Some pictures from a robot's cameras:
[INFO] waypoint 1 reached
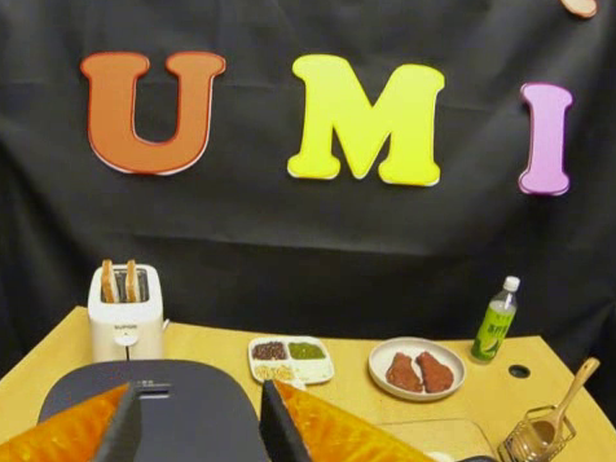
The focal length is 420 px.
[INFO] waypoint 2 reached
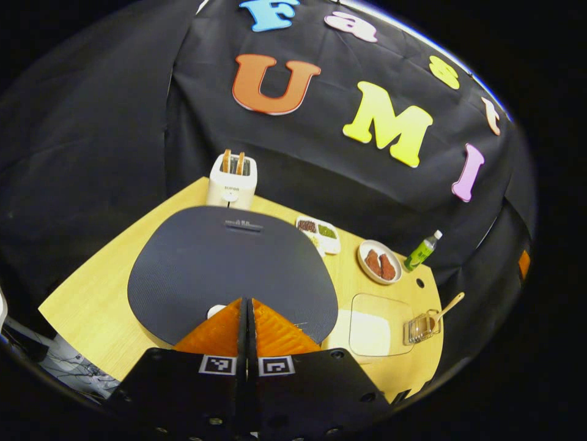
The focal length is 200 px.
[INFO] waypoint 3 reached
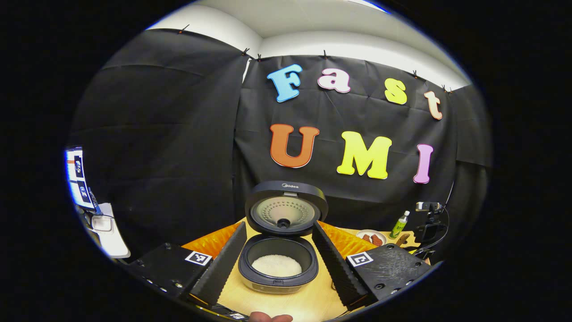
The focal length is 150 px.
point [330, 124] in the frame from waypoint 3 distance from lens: 81.7 centimeters.
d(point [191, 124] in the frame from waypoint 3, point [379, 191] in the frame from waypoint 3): 118.2 centimeters.
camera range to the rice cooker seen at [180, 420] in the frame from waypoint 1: 31.8 centimeters.
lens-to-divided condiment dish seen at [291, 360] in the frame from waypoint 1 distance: 70.5 centimeters.
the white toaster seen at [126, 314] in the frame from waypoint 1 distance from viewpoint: 53.2 centimeters.
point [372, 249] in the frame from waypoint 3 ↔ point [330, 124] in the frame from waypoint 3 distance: 84.9 centimeters.
